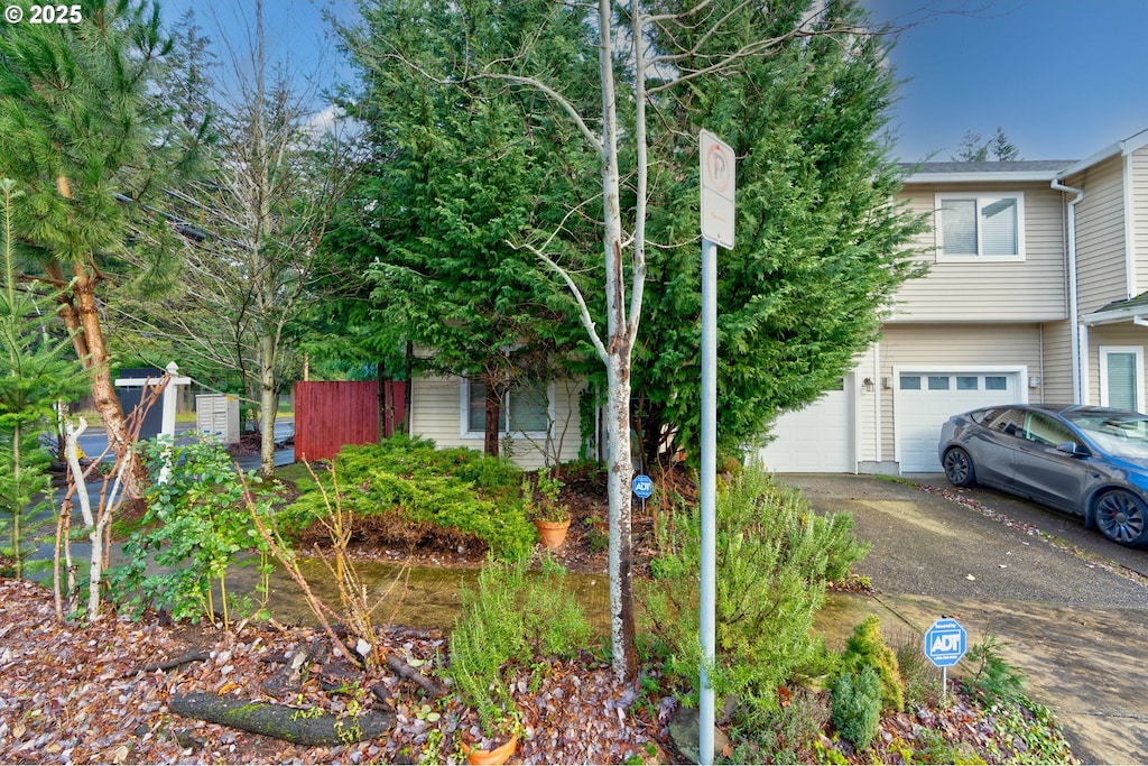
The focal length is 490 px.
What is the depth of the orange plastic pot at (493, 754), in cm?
210.5
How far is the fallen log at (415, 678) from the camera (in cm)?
254.2
